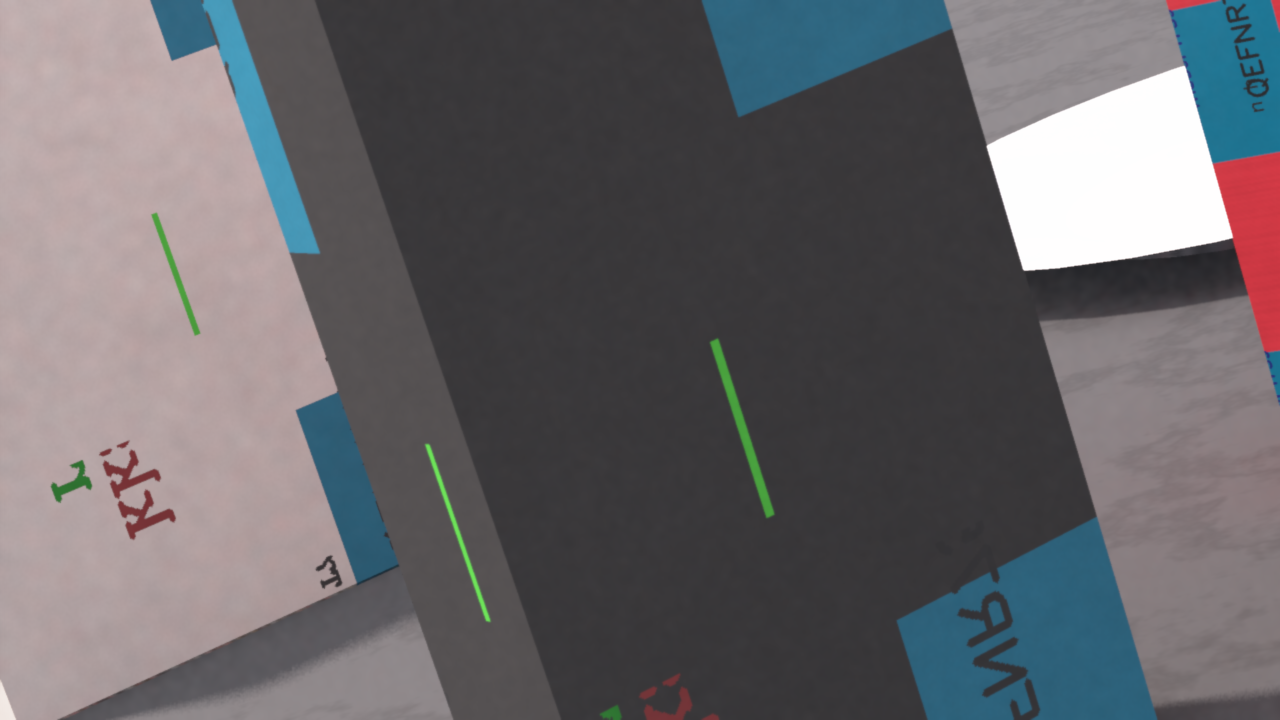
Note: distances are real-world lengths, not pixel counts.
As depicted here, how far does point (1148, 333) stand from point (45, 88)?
264 mm

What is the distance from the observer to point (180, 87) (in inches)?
27.99

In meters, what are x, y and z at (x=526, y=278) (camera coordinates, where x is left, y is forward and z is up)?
(0.016, 0.428, 0.011)

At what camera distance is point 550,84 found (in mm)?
429

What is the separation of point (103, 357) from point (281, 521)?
0.06 meters

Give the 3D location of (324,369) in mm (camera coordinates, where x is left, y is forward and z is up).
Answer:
(75, 731, -2)

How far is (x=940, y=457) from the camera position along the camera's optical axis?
463mm

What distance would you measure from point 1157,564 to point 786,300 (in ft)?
0.51

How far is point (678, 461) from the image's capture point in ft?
1.45

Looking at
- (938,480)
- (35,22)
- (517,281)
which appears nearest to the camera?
(517,281)

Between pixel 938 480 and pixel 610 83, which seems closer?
pixel 610 83

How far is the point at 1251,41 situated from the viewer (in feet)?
1.79

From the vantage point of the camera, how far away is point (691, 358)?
1.449ft

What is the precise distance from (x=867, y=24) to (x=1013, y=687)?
0.10m

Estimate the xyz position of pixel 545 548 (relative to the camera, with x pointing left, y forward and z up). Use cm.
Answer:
(1.3, 43.2, -2.6)

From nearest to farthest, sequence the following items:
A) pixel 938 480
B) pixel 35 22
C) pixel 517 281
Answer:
pixel 517 281 → pixel 938 480 → pixel 35 22

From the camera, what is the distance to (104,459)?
0.71 m

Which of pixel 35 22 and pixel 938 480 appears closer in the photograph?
pixel 938 480

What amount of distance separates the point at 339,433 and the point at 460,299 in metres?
0.32

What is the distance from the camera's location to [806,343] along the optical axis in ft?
1.48

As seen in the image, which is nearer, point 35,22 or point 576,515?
point 576,515

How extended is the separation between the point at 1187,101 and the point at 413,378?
1.778 feet

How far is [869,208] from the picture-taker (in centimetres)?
45.5
